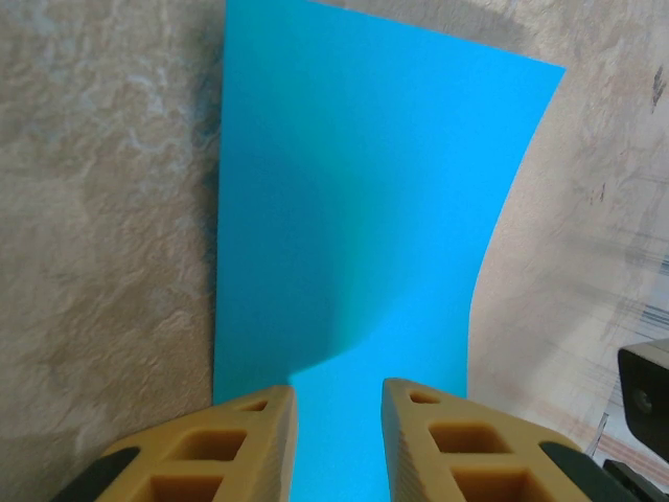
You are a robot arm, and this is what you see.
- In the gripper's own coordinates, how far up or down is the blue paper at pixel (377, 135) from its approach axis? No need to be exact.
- 0.06 metres up
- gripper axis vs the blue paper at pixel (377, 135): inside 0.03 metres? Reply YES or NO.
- NO
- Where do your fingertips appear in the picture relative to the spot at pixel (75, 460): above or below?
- above
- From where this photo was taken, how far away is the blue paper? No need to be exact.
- 0.08 metres
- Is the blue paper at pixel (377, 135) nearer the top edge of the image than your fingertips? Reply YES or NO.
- YES
